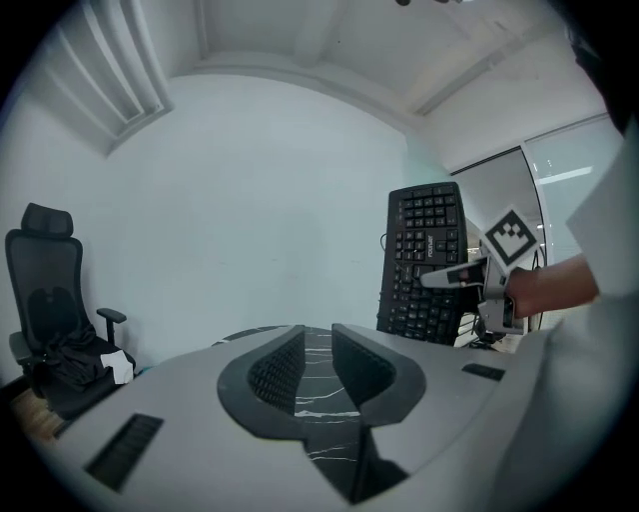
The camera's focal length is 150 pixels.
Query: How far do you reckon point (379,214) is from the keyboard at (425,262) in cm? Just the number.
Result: 86.3
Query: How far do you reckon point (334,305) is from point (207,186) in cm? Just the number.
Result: 101.9
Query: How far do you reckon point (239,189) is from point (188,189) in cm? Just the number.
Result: 31.0
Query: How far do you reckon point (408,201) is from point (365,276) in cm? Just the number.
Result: 74.2
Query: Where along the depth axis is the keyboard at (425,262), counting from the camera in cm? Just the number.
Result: 23.7
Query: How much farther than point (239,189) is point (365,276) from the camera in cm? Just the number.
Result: 19.7
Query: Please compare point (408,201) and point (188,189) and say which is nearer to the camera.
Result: point (408,201)
